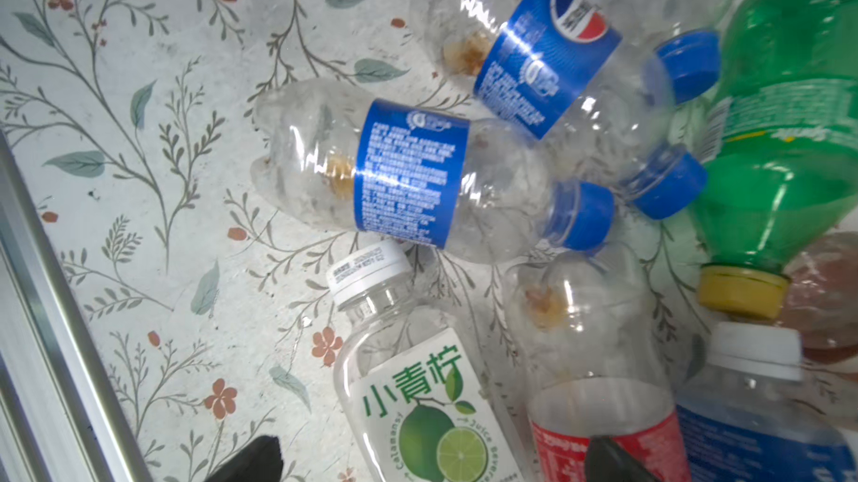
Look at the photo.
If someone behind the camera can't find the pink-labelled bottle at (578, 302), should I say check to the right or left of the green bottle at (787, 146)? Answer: left
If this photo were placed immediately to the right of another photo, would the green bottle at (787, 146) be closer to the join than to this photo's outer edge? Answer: no
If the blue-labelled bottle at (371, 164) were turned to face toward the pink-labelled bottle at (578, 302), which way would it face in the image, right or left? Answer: right
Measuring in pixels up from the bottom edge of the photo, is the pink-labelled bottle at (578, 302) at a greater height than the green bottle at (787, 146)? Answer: no
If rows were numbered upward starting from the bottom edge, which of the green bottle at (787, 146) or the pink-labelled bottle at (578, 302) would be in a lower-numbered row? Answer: the pink-labelled bottle
